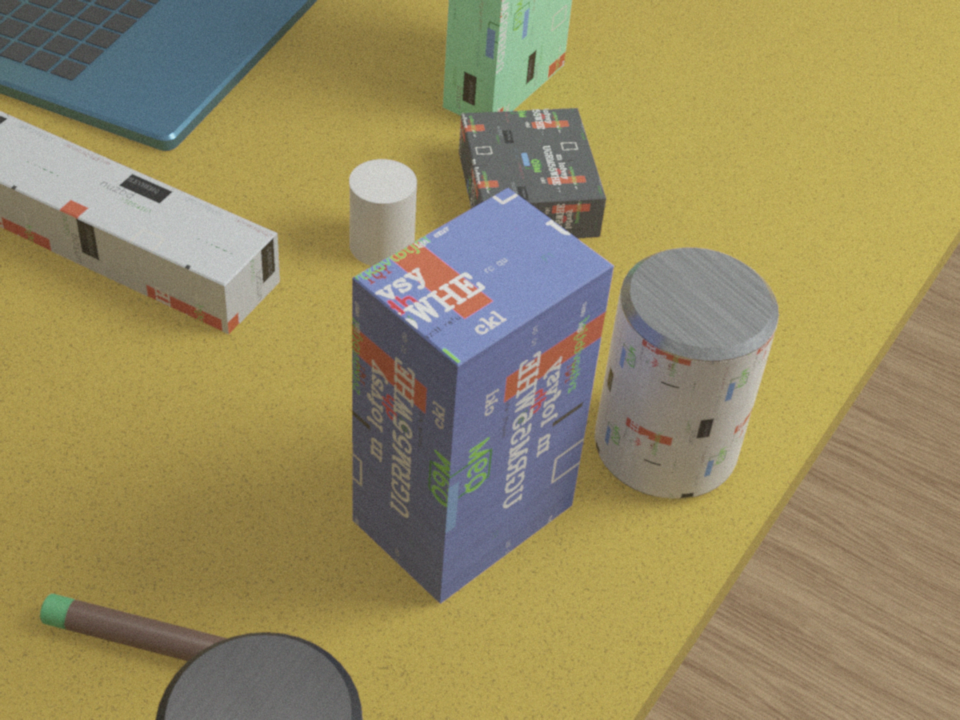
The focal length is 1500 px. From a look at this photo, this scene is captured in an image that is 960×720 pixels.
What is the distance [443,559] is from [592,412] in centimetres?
15.0

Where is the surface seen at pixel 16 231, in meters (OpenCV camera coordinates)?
(-0.263, -0.073, 0.851)

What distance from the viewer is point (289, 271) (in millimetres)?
848

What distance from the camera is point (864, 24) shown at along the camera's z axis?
105.0 centimetres

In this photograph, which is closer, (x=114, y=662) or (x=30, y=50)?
(x=114, y=662)

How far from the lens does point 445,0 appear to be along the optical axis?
1.039 metres

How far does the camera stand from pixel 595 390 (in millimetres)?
801

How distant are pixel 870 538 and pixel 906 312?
77.8 centimetres

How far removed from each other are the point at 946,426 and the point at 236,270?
3.736 ft

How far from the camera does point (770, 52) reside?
3.348 feet

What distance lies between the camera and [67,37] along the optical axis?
0.964 meters

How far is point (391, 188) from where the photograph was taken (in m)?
0.828

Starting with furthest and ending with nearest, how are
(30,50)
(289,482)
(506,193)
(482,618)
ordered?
(30,50)
(289,482)
(482,618)
(506,193)

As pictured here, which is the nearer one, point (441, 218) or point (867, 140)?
point (441, 218)

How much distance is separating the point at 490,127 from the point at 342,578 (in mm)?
314

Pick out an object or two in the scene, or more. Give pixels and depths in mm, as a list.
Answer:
- can (683, 371): 681 mm
- box (473, 388): 601 mm

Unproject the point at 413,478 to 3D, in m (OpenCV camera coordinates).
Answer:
(-0.029, 0.052, 0.659)

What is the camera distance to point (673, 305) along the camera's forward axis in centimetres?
69.1
